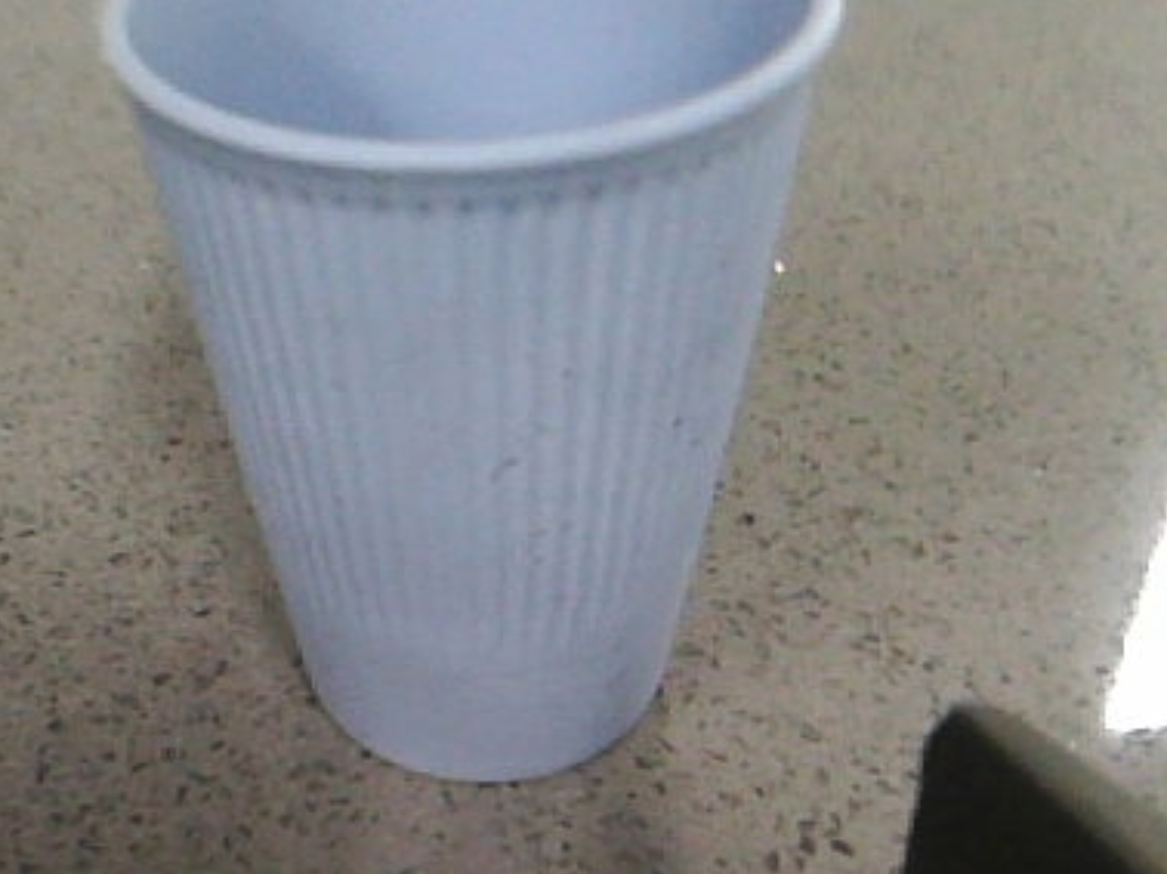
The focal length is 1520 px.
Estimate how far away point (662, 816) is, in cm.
20.9
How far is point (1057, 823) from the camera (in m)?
0.09
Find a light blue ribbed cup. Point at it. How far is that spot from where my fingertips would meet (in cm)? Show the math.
Where the fingertips would meet: pixel (409, 822), depth ≈ 11.7 cm
Light blue ribbed cup: pixel (473, 115), depth ≈ 21.3 cm
Forward = object depth - fingertip depth = 21.3 - 11.7 = 9.6 cm
Right of the fingertips ≈ 1.2 cm
Down from the fingertips ≈ -7.2 cm
Total distance = √(forward² + right² + down²) = √(9.6² + 1.2² + (-7.2)²) = 12.1 cm
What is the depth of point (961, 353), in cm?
29.4
